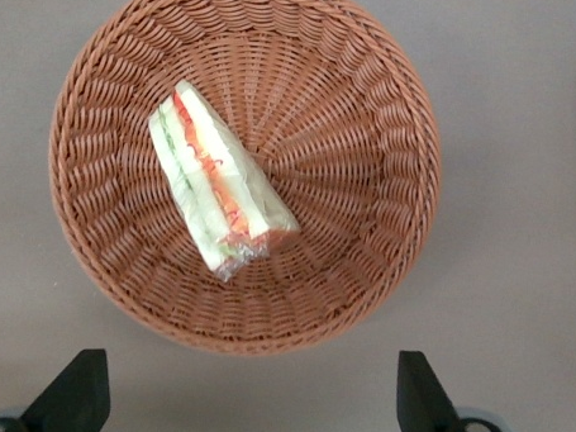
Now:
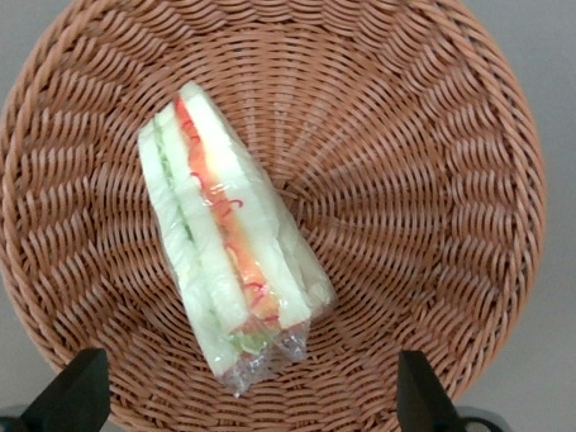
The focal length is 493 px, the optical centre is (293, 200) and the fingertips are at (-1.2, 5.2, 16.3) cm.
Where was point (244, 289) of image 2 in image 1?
[226, 215]
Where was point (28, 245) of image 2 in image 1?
[78, 205]
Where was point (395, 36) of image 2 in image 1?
[326, 36]
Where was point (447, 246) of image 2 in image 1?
[381, 186]
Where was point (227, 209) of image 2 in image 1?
[212, 166]
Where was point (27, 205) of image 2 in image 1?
[75, 177]
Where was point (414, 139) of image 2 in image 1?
[349, 109]
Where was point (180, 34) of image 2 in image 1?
[172, 45]
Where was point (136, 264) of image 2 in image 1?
[154, 216]
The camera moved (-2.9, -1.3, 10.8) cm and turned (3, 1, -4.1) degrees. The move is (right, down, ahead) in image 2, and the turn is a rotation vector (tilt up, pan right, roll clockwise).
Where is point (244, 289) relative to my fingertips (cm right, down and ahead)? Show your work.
In image 1: (226, 215)
Lens distortion: small
With the camera's turn undone = (226, 215) rotated by (-3, -1, 4.1) degrees = (215, 236)
Shift in y = 236 - 289 = -53 px
Pixels from centre = 236 - 200 = 36 px
Depth = (focal length * move down - pixels from centre * move ahead) / shift = (493 * (-1.3) - 36 * 10.8) / (-53) = (-640.9 - 388.8) / (-53) = -1029.7 / (-53) = 19.4 cm
Right of the camera = (x - centre x) * depth / focal length = (244 - 293) * 19.4 / 493 = -1.9 cm
Down from the camera = (y - centre y) * depth / focal length = (289 - 200) * 19.4 / 493 = 3.5 cm
Offset = (right, down, depth) - fingertips = (-1.9, 3.5, 19.4) - (-1.2, 5.2, 16.3) = (-0.7, -1.7, 3.1) cm
Is that point where the fingertips would close? no
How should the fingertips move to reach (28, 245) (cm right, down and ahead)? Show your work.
In image 1: (78, 205)
Lens distortion: small
With the camera's turn undone = (78, 205) rotated by (-3, -1, 4.1) degrees = (67, 215)
Shift in x = 67 - 28 = 39 px
Pixels from centre = 67 - 293 = -226 px
Depth = (focal length * move right - pixels from centre * move ahead) / shift = (493 * (-2.9) - (-226) * 10.8) / 39 = (-1429.7 - (-2440.8)) / 39 = 1011.1 / 39 = 25.9 cm
Right of the camera = (x - centre x) * depth / focal length = (28 - 293) * 25.9 / 493 = -13.9 cm
Down from the camera = (y - centre y) * depth / focal length = (245 - 200) * 25.9 / 493 = 2.4 cm
Offset = (right, down, depth) - fingertips = (-13.9, 2.4, 25.9) - (-1.2, 5.2, 16.3) = (-12.7, -2.8, 9.6) cm
Is that point where the fingertips would close? no
